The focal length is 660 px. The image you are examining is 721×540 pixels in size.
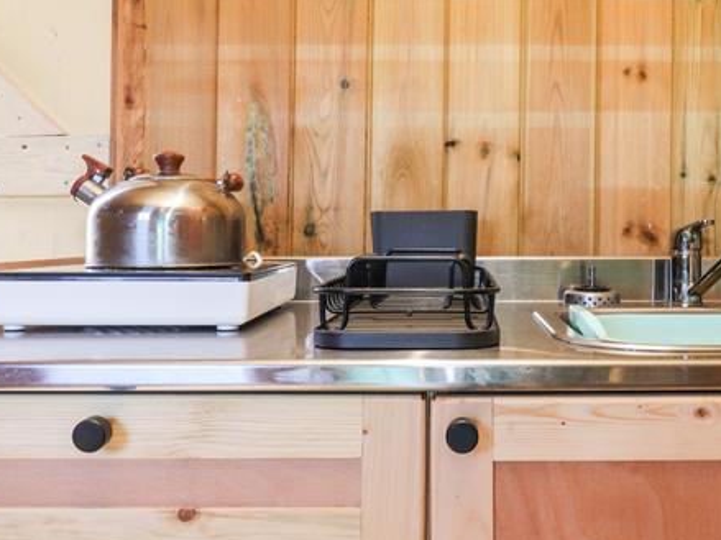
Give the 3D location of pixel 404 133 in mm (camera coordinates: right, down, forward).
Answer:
(91, -274, 1315)

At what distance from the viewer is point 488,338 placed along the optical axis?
2.57ft

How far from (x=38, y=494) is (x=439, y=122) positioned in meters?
0.88

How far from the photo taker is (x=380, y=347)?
0.78 metres

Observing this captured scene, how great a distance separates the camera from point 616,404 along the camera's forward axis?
70 cm

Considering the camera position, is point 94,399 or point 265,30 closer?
point 94,399

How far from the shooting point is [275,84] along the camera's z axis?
134cm

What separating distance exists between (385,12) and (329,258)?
19.9 inches

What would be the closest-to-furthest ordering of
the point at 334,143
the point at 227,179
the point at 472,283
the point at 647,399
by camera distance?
1. the point at 647,399
2. the point at 472,283
3. the point at 227,179
4. the point at 334,143

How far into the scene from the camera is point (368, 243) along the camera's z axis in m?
1.35

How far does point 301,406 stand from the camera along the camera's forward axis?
74 centimetres

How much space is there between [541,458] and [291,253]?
2.51 feet

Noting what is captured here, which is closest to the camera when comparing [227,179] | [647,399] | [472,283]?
[647,399]

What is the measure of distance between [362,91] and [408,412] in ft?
2.57

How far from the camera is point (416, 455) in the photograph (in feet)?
2.39

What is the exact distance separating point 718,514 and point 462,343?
0.33 metres

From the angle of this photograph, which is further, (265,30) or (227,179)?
(265,30)

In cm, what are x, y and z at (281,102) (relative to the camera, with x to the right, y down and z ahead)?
(-15, -34, 134)

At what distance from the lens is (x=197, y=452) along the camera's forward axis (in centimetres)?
76

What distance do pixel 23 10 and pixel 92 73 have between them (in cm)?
20

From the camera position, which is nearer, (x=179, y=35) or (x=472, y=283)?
(x=472, y=283)

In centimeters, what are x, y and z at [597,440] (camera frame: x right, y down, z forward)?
(26, 18, 70)

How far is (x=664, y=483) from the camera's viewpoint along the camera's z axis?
2.27ft
